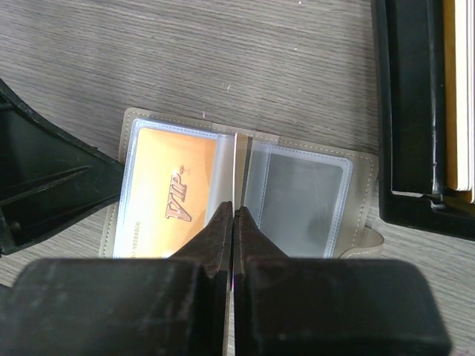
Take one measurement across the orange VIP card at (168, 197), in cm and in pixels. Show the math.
True size ≈ 4.9 cm
Opposite edges: (129, 191), (207, 203)
Size in pixels = √((207 − 129)² + (203 − 191)²) = 79 px
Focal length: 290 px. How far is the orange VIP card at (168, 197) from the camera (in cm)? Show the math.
Depth = focal length × true size ÷ size in pixels = 290 × 4.9 ÷ 79 = 18.0 cm
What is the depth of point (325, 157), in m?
0.170
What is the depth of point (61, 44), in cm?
19.9
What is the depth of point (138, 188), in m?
0.175
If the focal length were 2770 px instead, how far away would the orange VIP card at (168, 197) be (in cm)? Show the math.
Depth = focal length × true size ÷ size in pixels = 2770 × 4.9 ÷ 79 = 171.8 cm
